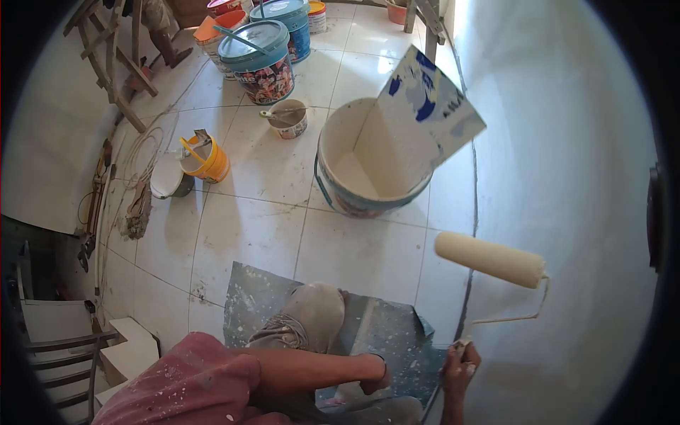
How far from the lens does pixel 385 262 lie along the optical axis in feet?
2.779

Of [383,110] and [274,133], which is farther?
[274,133]

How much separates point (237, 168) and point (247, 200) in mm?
172

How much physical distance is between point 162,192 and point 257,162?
496mm

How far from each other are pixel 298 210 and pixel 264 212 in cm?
14.6

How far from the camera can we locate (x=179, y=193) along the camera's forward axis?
911 mm

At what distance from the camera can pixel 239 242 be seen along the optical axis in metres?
0.882

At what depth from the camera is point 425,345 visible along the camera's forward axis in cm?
78.3

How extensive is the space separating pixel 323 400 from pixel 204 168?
3.806 feet

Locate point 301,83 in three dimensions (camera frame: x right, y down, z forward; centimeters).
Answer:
(-17.2, -75.4, 103.7)

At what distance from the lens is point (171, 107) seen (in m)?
1.096

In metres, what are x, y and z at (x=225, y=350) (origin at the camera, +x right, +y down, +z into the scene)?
(-0.134, 0.164, 0.210)

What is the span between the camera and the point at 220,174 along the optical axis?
2.914 feet

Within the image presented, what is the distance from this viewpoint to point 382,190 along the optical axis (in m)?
0.762

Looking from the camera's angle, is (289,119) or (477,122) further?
(289,119)

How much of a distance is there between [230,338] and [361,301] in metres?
0.619

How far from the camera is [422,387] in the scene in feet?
2.425

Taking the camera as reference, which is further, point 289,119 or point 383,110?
point 289,119

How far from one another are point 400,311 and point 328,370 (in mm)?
597

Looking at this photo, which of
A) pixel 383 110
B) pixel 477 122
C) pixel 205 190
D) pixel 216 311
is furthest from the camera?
pixel 205 190

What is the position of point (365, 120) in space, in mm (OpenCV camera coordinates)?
(104, -315, 646)

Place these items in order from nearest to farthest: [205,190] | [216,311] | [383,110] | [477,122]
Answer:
[477,122]
[383,110]
[216,311]
[205,190]

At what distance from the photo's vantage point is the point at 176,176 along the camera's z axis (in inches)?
30.70
